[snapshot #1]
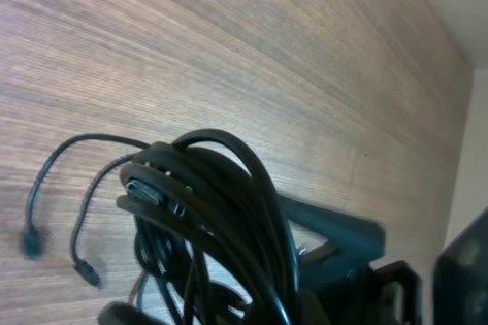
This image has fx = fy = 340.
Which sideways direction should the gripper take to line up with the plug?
Left
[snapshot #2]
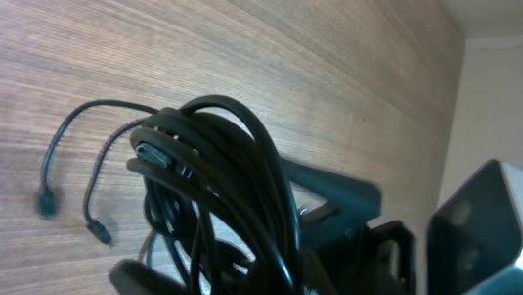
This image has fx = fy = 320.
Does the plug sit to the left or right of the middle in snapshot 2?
Left
